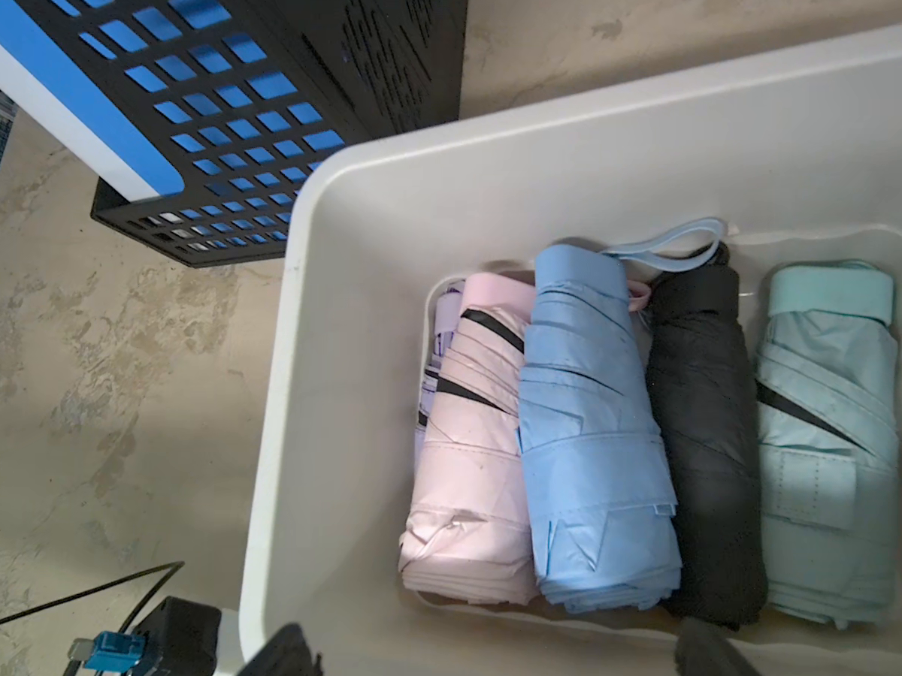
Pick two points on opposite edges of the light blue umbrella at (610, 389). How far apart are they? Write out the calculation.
Real size ≈ 17.0 cm
Edge pixels: (583, 611), (628, 246)
Size in pixels = √((628 - 583)² + (611 - 246)²) = 368 px
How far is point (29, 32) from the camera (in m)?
0.28
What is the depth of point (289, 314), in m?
0.22
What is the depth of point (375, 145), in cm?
23.5
